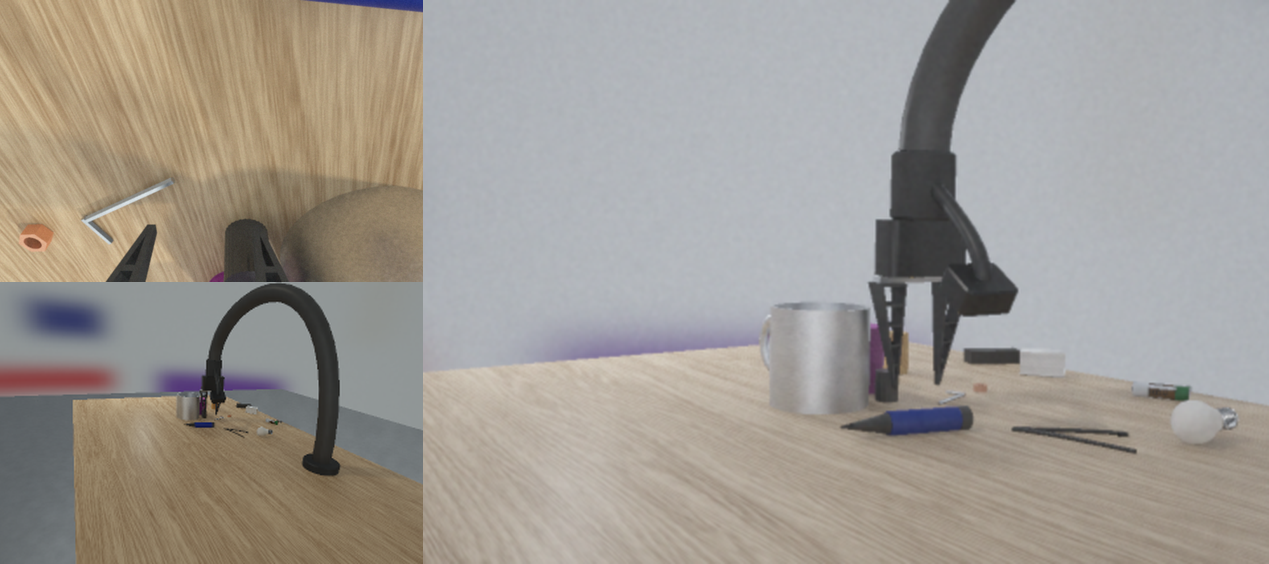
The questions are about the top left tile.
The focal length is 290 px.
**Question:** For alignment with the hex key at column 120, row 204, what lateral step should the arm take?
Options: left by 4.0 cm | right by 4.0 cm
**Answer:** left by 4.0 cm

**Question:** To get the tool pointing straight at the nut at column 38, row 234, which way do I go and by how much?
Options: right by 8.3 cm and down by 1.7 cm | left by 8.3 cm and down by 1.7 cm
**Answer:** left by 8.3 cm and down by 1.7 cm

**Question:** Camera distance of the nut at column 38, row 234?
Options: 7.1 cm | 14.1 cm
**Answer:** 14.1 cm

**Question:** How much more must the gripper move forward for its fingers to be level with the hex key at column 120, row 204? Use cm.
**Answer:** 1.2 cm

